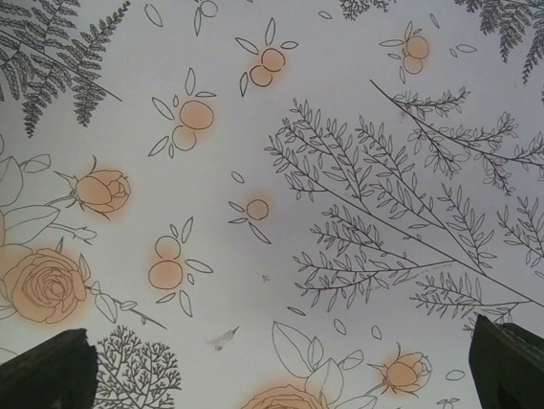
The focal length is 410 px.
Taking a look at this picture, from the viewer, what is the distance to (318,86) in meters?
0.164

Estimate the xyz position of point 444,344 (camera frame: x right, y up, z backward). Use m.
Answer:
(0.072, -0.058, -0.168)

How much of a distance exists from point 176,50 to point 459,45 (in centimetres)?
11.7

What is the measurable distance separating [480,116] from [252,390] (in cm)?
14.6

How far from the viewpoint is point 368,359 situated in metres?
0.164

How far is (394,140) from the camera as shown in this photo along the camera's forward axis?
167 millimetres

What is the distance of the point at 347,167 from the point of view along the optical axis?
0.164m

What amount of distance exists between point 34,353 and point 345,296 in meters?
0.113

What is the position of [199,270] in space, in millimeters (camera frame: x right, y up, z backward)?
(-27, -25, -157)

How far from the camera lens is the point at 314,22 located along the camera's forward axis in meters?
0.164

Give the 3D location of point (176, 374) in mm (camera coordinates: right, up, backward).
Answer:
(-36, -64, -155)

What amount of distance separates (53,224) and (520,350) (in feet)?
0.490

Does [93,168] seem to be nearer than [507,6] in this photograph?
Yes

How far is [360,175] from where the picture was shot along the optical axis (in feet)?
0.541

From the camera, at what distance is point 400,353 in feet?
0.544

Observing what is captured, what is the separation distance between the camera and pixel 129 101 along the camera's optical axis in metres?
0.155

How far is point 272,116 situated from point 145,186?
0.055 m

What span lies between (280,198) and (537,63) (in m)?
0.129

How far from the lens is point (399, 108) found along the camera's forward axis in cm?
16.7
